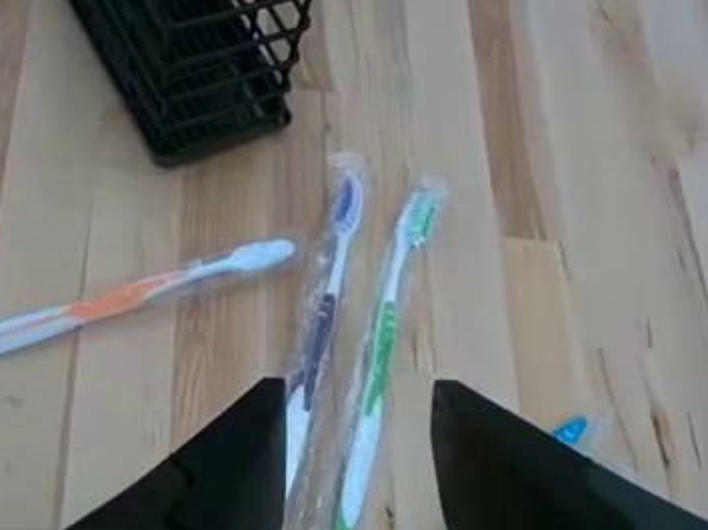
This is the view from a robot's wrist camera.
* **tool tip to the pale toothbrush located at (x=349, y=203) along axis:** 242 mm.
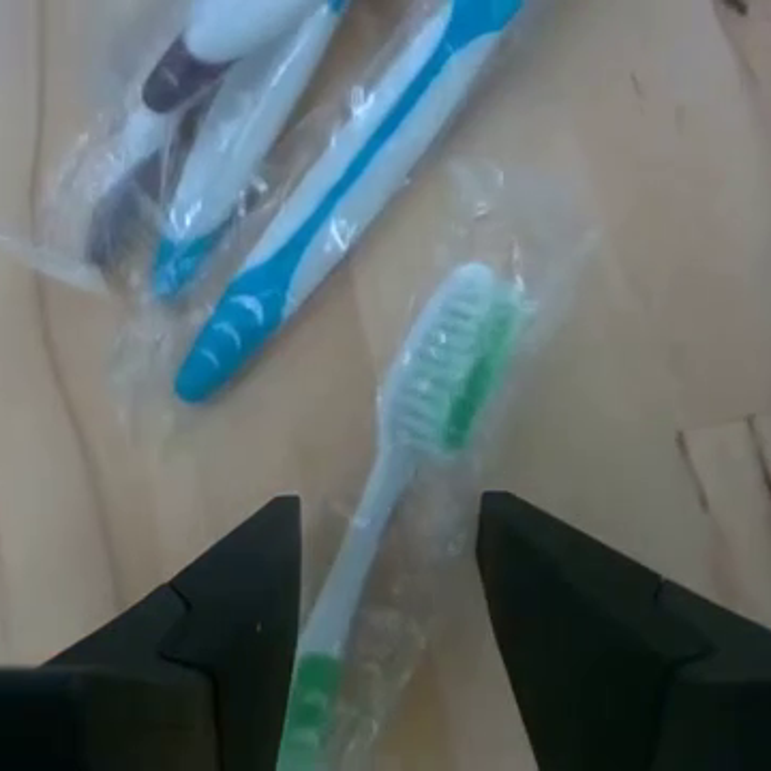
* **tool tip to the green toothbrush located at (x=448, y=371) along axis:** 8 mm.
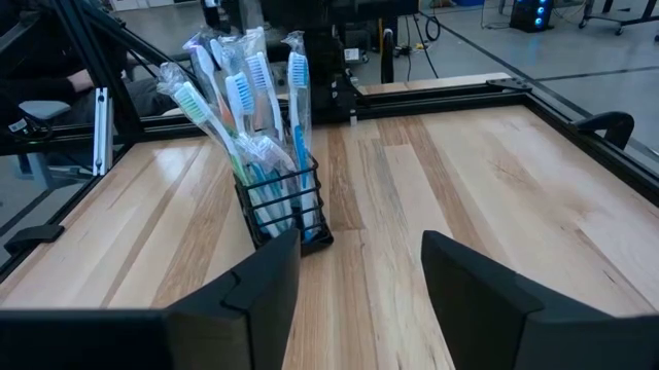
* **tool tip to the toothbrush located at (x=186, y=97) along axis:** 160 mm.
